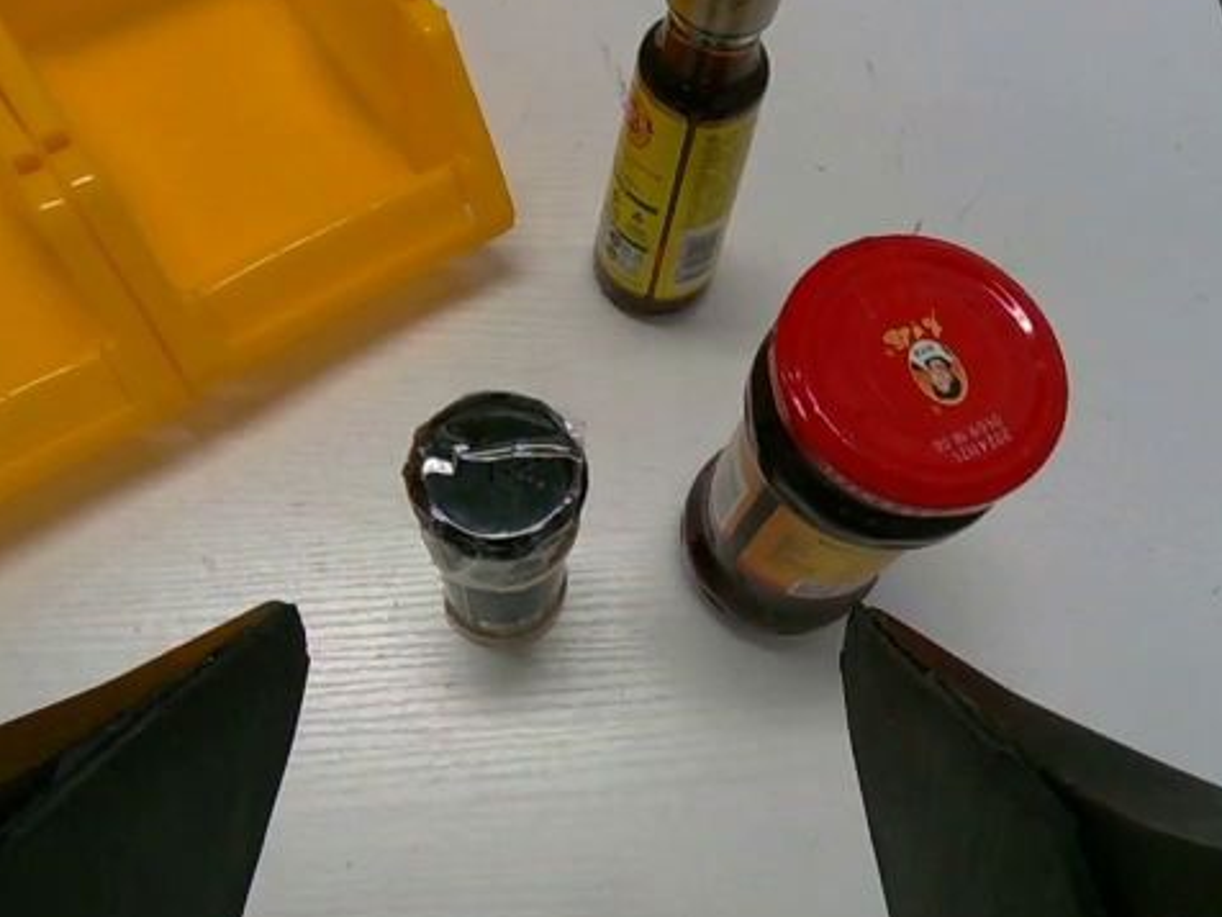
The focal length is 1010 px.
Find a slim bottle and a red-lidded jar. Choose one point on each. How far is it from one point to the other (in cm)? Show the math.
Slim bottle: at (702, 60), depth ≈ 26.1 cm
Red-lidded jar: at (907, 394), depth ≈ 21.3 cm
Offset across the image ≈ 10.1 cm
Depth offset = 26.1 − 21.3 = 4.8 cm
Distance = √(offset across the image² + depth offset²) = √(10.1² + 4.8²) = 11.2 cm
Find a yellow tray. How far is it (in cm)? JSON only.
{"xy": [127, 137], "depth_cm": 36.3}
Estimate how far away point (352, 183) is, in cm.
36.7
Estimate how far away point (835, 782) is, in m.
0.32
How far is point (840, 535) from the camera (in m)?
0.23
